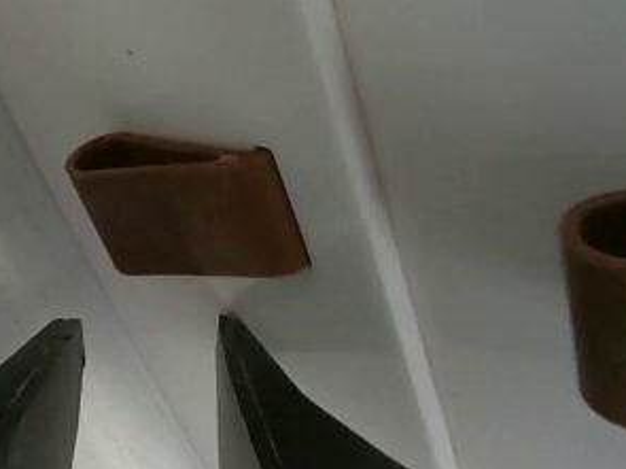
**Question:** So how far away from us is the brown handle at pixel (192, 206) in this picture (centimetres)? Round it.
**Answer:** 12 centimetres

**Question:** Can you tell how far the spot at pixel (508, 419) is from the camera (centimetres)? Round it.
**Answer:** 11 centimetres

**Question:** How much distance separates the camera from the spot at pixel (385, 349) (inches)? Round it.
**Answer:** 5 inches

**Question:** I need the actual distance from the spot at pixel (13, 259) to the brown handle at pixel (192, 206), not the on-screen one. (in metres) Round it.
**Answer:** 0.05 metres

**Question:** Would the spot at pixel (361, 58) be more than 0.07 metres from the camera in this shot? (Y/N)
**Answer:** Y

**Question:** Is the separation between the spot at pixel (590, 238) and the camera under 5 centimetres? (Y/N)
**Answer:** N

